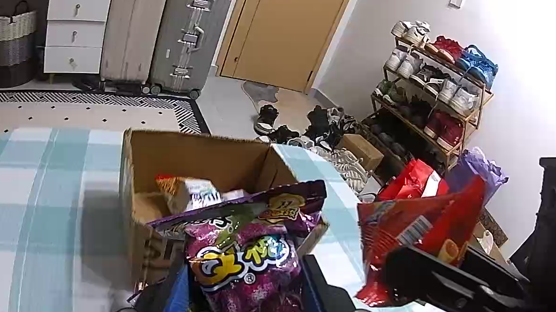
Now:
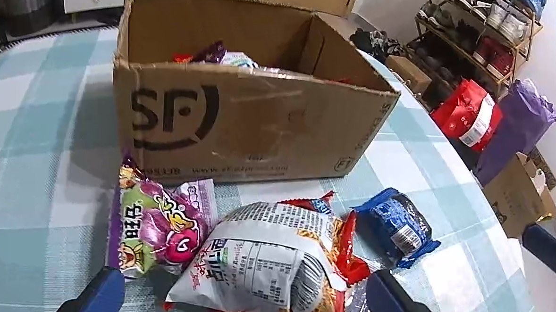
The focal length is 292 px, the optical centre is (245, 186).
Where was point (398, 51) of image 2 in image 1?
[353, 128]
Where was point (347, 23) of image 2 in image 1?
[307, 99]
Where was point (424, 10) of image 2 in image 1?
[380, 87]
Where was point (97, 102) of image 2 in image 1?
[98, 212]
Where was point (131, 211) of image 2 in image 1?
out of view
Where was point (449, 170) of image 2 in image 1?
hidden
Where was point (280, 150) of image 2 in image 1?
hidden
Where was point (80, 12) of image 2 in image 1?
[58, 73]
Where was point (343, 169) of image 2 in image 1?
hidden
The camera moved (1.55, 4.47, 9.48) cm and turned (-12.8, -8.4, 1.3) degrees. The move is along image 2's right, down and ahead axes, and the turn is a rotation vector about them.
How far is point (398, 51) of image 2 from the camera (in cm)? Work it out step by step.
In image 1: (353, 128)
Lens distortion: too large to triangulate
Depth ≈ 150.7 cm
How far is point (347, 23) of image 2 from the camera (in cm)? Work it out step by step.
In image 1: (307, 99)
Lens distortion: too large to triangulate
Depth ≈ 199.0 cm
